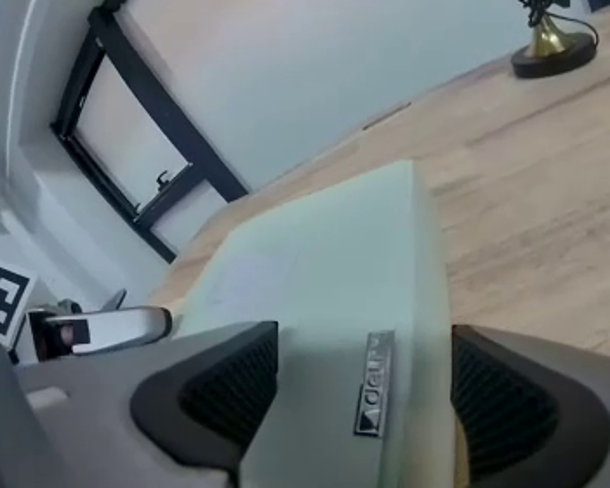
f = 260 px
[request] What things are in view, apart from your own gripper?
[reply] A pale box-like object with a metallic label, a wooden surface, a black-framed window, a brass and black base with a cord, part of a black-and-white marker
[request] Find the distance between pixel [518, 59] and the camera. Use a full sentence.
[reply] From the lens, pixel [518, 59] is about 0.230 m away.
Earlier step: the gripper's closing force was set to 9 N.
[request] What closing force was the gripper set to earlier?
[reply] The closing force was set to 9 N.
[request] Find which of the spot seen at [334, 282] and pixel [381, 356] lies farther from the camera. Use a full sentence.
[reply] Checking the spot seen at [334, 282] against pixel [381, 356], the farther from the camera turns out to be the spot seen at [334, 282].
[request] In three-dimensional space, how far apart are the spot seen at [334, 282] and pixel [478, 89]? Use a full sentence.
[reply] From the spot seen at [334, 282] to pixel [478, 89] it is 0.392 m.
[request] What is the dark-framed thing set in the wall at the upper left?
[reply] It is a window with a dark frame and a handle.
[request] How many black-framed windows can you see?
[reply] One
